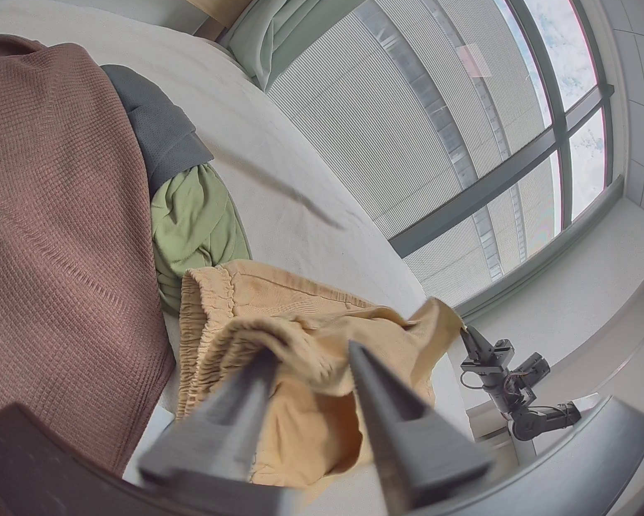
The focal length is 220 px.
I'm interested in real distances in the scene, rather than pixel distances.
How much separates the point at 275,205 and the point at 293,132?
61.5 centimetres

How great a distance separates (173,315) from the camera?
5.16 inches

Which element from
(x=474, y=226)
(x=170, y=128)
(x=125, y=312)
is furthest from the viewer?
(x=474, y=226)

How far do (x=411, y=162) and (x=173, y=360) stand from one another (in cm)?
134.5

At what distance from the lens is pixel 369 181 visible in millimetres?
1178

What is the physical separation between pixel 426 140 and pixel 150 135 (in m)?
1.325

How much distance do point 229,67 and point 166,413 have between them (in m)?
0.869

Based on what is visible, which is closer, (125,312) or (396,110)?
(125,312)

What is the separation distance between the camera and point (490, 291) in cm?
158.0

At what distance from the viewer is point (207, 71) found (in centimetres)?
35.4

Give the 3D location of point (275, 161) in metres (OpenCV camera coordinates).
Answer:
(-0.096, -0.199, 0.410)

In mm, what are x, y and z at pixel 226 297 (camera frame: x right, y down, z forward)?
(-59, 25, 125)

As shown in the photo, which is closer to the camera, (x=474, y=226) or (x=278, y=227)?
(x=278, y=227)

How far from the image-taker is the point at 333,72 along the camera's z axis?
32.00 inches

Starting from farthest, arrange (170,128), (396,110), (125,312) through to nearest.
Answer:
(396,110) → (170,128) → (125,312)

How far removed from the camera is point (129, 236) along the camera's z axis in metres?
0.100

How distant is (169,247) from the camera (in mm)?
126

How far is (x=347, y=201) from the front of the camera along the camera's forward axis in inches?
33.90

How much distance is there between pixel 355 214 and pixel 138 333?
2.719ft

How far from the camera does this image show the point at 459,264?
1599mm

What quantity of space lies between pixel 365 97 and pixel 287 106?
40.4 cm

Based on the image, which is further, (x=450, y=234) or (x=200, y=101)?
(x=450, y=234)

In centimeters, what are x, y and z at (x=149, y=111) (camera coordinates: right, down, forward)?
(-13.8, -11.5, 11.6)
